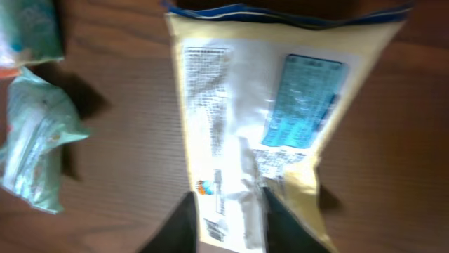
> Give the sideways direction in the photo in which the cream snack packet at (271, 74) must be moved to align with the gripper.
Left.
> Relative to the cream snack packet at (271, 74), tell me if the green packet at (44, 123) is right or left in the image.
Left.
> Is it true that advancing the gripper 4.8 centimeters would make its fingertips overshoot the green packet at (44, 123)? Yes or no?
No.
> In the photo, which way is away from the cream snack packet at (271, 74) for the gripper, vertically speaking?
Down.
